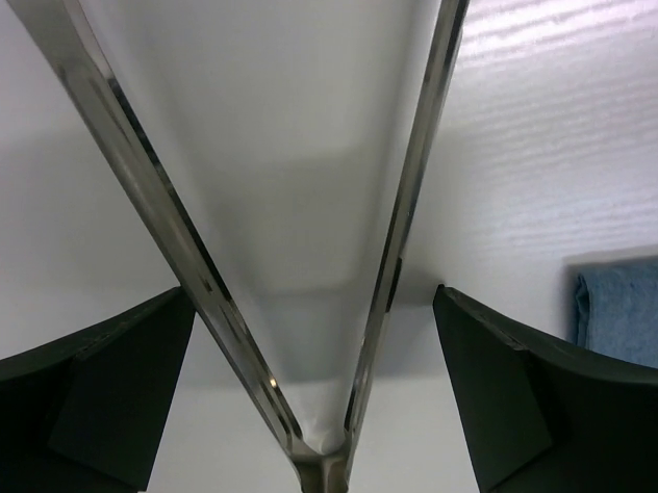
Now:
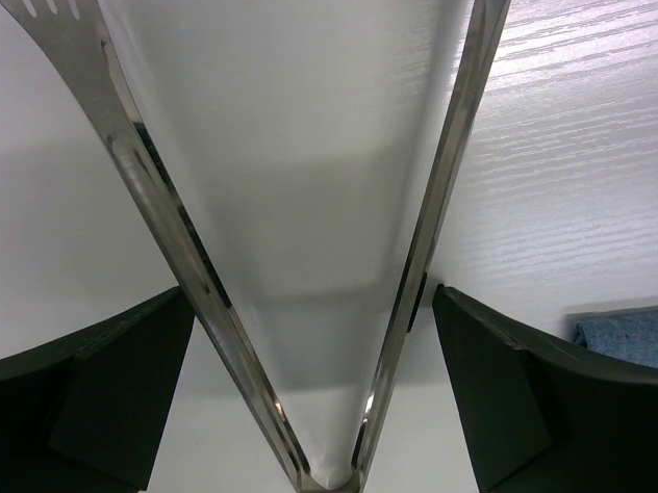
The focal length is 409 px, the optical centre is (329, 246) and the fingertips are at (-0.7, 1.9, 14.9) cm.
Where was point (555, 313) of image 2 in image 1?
[555, 264]
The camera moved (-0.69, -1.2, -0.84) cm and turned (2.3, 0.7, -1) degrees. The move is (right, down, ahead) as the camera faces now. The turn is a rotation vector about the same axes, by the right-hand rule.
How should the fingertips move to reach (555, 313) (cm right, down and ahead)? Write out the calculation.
Match in image 1: (555, 264)
Lens distortion: small
Without the rotation = (555, 264) rotated by (-2.3, -0.7, 1) degrees = (549, 284)
Shift in y = 284 - 313 = -29 px
Pixels from centre = 284 - 246 = 38 px
Depth = (focal length * move down - pixels from centre * move ahead) / shift = (409 * (-1.2) - 38 * (-0.84)) / (-29) = (-490.8 - (-31.92)) / (-29) = -458.88 / (-29) = 15.8 cm
Right of the camera = (x - centre x) * depth / focal length = (555 - 329) * 15.8 / 409 = 8.7 cm
Down from the camera = (y - centre y) * depth / focal length = (313 - 246) * 15.8 / 409 = 2.6 cm
Offset = (right, down, depth) - fingertips = (8.7, 2.6, 15.8) - (-0.7, 1.9, 14.9) = (9.4, 0.7, 0.9) cm
Would closing now pinch that exact spot? no
